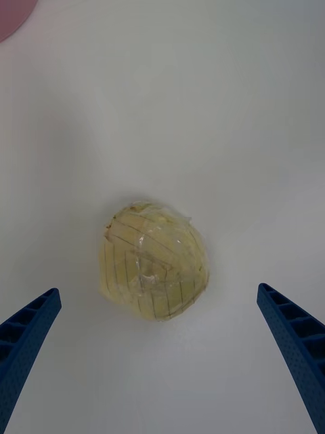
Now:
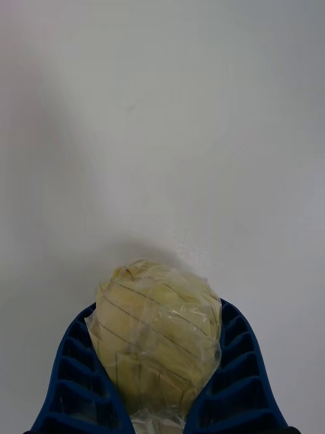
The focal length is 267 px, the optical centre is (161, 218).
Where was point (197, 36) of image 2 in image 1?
[202, 44]
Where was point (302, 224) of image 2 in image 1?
[281, 202]
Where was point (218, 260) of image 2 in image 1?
[208, 225]
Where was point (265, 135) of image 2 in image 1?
[254, 127]
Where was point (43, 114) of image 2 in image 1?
[77, 104]
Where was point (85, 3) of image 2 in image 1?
[113, 17]
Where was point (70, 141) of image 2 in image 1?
[96, 125]
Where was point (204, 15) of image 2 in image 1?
[208, 26]
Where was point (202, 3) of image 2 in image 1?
[208, 16]
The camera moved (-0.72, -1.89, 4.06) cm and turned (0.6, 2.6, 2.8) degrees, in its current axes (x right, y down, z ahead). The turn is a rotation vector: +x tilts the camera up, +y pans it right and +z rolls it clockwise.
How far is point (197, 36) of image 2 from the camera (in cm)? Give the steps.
In image 1: (202, 44)
Lens distortion: small
Without the rotation = (202, 44) rotated by (-0.6, -2.6, -2.8) degrees = (181, 47)
Shift in x = 181 - 197 = -16 px
Pixels from centre = 181 - 161 = 20 px
Depth = (focal length * move right - pixels from centre * move ahead) / shift = (267 * (-0.72) - 20 * 4.06) / (-16) = (-192.24 - 81.2) / (-16) = -273.44 / (-16) = 17.1 cm
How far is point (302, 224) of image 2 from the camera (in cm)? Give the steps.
In image 1: (281, 202)
Lens distortion: small
Without the rotation = (281, 202) rotated by (-0.6, -2.6, -2.8) degrees = (266, 200)
Shift in x = 266 - 302 = -36 px
Pixels from centre = 266 - 161 = 105 px
Depth = (focal length * move right - pixels from centre * move ahead) / shift = (267 * (-0.72) - 105 * 4.06) / (-36) = (-192.24 - 426.3) / (-36) = -618.54 / (-36) = 17.2 cm
